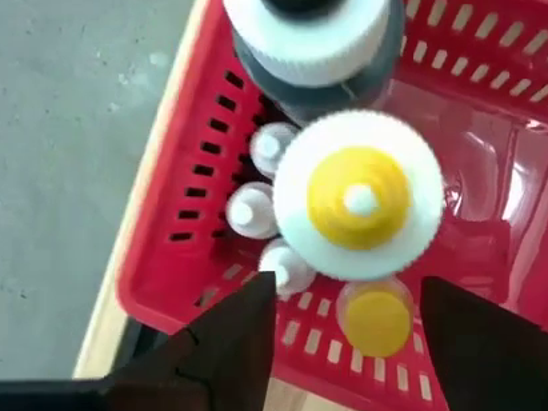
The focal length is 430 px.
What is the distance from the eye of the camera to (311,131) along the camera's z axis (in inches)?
2.62

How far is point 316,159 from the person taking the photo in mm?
64

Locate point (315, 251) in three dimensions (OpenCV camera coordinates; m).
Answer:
(0.006, 0.007, 0.066)

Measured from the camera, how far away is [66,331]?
1.11 m

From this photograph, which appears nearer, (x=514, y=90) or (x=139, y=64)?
(x=514, y=90)

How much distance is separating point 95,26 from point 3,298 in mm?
716

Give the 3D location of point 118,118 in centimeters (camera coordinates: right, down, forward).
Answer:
(-36.8, -20.7, 106.6)

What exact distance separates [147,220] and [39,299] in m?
1.17

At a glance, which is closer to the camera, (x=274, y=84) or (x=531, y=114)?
(x=274, y=84)

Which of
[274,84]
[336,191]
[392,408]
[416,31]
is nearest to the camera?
[336,191]

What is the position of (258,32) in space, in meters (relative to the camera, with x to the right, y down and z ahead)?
(-0.002, -0.027, 0.068)

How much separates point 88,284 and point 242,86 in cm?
107.8

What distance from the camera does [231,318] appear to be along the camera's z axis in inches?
3.18

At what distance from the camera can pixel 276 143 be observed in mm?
117

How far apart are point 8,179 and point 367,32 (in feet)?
4.13

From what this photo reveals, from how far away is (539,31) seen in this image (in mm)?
108

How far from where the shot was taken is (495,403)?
2.69 inches

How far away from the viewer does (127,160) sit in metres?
1.06

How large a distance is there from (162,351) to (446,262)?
0.392 feet

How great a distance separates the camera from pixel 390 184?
0.06 meters

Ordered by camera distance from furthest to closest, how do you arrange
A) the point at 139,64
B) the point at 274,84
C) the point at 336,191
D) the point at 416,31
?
the point at 139,64 → the point at 416,31 → the point at 274,84 → the point at 336,191

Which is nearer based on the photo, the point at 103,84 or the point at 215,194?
the point at 215,194

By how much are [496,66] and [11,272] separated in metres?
1.26
